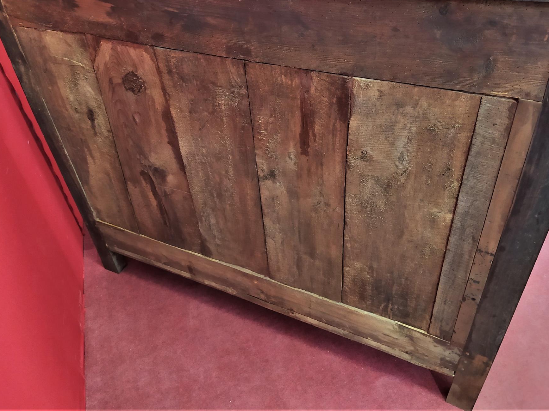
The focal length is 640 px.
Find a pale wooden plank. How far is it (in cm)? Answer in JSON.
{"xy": [288, 300], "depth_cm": 163.9}
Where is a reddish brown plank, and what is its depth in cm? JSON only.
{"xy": [298, 24], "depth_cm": 115.1}
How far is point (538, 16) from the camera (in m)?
0.995
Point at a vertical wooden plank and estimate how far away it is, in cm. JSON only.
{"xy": [401, 194], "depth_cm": 126.4}
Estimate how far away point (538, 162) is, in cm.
110.2
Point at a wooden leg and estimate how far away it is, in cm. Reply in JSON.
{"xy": [40, 110], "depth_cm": 161.5}
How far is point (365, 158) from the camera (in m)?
1.249
